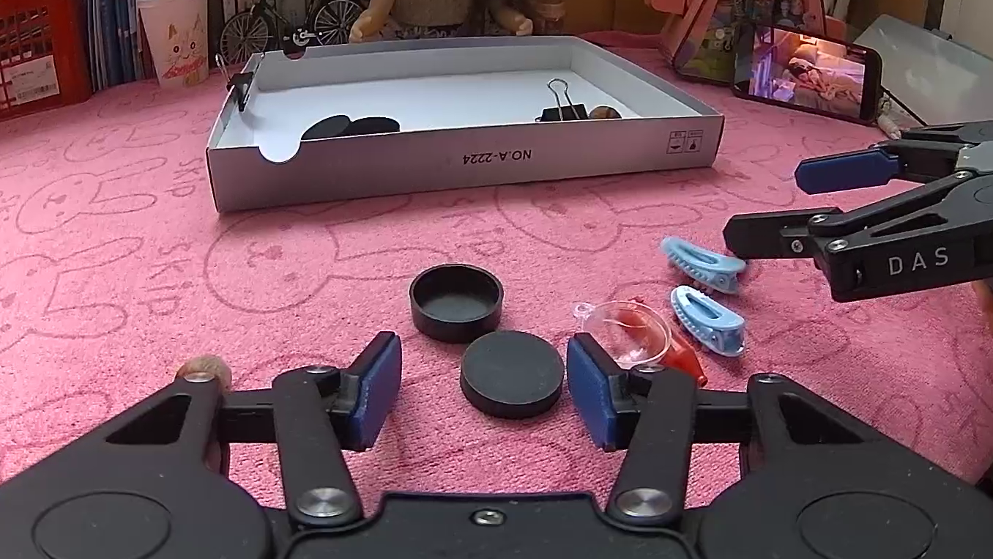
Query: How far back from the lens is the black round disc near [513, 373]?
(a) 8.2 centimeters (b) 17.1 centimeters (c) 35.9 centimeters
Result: (b) 17.1 centimeters
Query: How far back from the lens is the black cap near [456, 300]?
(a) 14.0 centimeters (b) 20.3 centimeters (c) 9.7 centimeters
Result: (b) 20.3 centimeters
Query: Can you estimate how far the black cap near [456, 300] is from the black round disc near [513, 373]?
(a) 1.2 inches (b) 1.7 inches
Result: (b) 1.7 inches
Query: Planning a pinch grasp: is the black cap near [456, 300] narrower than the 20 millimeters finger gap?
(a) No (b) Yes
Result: (a) No
